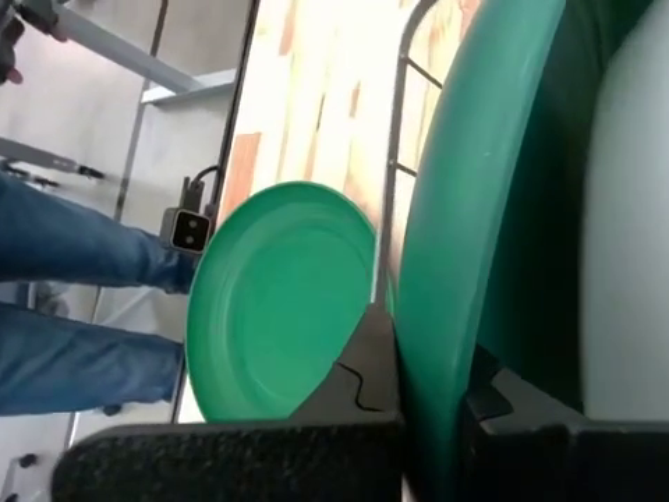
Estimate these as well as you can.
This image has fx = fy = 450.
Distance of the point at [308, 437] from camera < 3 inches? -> Yes
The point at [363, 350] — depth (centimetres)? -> Approx. 7.9 centimetres
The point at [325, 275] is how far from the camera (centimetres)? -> Approx. 37.6 centimetres
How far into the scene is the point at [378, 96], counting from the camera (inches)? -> Approx. 14.8 inches
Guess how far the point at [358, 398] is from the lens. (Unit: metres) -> Approx. 0.063 metres
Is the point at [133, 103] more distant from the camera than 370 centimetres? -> No
